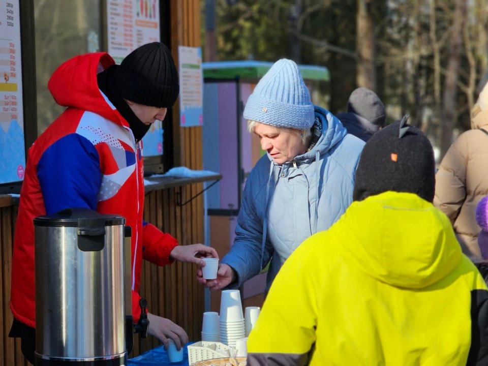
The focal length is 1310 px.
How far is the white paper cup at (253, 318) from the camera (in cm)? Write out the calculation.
Opposite edges: (251, 306), (248, 334)
Physical size ≈ 11.1 cm
Size in the image = √((251 - 248)² + (334 - 306)²) = 28 px
Distance from the camera = focal length · physical size / size in the image = 1310 · 11.1 / 28 = 519.3 cm
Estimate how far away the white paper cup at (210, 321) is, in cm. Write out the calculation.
Opposite edges: (210, 311), (210, 334)
Physical size ≈ 8.9 cm
Size in the image = 334 - 311 = 23 px
Distance from the camera = focal length · physical size / size in the image = 1310 · 8.9 / 23 = 506.9 cm
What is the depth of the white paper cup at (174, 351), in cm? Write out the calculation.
Opposite edges: (172, 341), (172, 363)
Physical size ≈ 8.4 cm
Size in the image = 363 - 341 = 22 px
Distance from the camera = focal length · physical size / size in the image = 1310 · 8.4 / 22 = 500.2 cm
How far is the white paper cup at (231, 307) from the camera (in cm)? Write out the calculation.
Opposite edges: (231, 289), (231, 321)
Physical size ≈ 12.3 cm
Size in the image = 321 - 289 = 32 px
Distance from the camera = focal length · physical size / size in the image = 1310 · 12.3 / 32 = 503.5 cm
